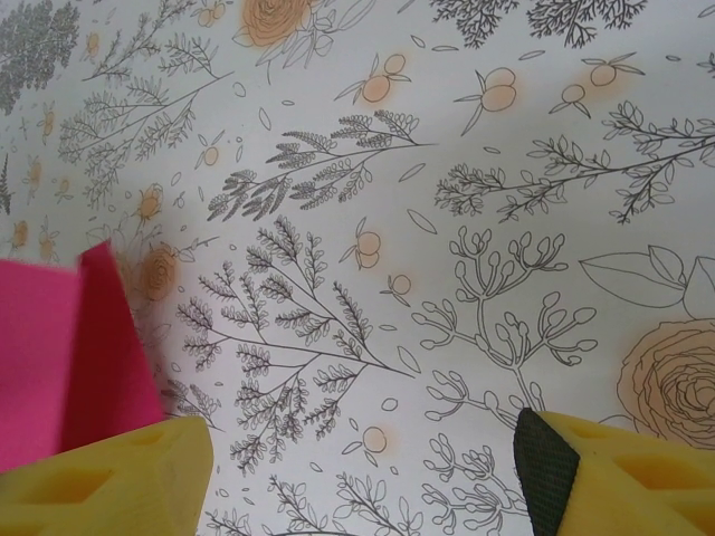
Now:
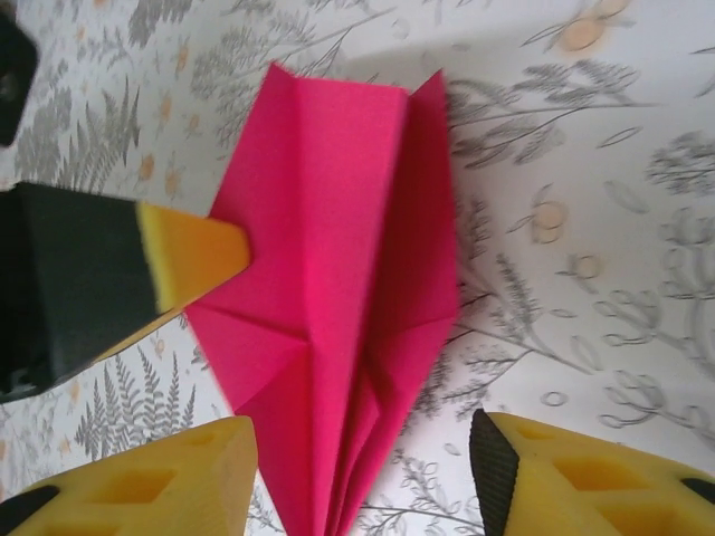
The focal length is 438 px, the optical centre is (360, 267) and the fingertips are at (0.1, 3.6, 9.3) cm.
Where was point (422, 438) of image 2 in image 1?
[291, 461]
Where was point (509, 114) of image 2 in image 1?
[331, 158]
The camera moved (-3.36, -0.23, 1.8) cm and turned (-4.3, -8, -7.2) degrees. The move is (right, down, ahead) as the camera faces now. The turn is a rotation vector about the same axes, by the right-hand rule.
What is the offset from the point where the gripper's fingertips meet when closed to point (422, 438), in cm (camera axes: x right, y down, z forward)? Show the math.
In image 1: (291, 461)
Lens distortion: small
Corrected for the turn = (291, 461) rotated by (4.3, 8, 7.2) degrees = (333, 414)
Parallax in x = 333 − 422 = -89 px
Pixels from centre = 333 − 360 = -27 px
Depth = (focal length × move right − pixels from centre × move ahead) ÷ parallax = (438 × (-3.36) − (-27) × 1.8) ÷ (-89) = (-1471.68 − (-48.6)) ÷ (-89) = -1423.08 ÷ (-89) = 16.0 cm
Right of the camera = (x − centre x) × depth ÷ focal length = (422 − 360) × 16.0 ÷ 438 = 2.3 cm
Down from the camera = (y − centre y) × depth ÷ focal length = (438 − 267) × 16.0 ÷ 438 = 6.2 cm
Offset = (right, down, depth) − fingertips = (2.3, 6.2, 16.0) − (0.1, 3.6, 9.3) = (2.2, 2.6, 6.7) cm
Between the fingers? no
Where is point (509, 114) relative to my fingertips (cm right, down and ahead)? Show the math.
In image 1: (331, 158)
Lens distortion: small
Corrected for the turn = (331, 158) rotated by (4.3, 8, 7.2) degrees = (409, 123)
Parallax in x = 409 − 509 = -100 px
Pixels from centre = 409 − 360 = 49 px
Depth = (focal length × move right − pixels from centre × move ahead) ÷ parallax = (438 × (-3.36) − 49 × 1.8) ÷ (-100) = (-1471.68 − 88.2) ÷ (-100) = -1559.88 ÷ (-100) = 15.6 cm
Right of the camera = (x − centre x) × depth ÷ focal length = (509 − 360) × 15.6 ÷ 438 = 5.3 cm
Down from the camera = (y − centre y) × depth ÷ focal length = (114 − 267) × 15.6 ÷ 438 = -5.4 cm
Offset = (right, down, depth) − fingertips = (5.3, -5.4, 15.6) − (0.1, 3.6, 9.3) = (5.2, -9.0, 6.3) cm
Between the fingers? no
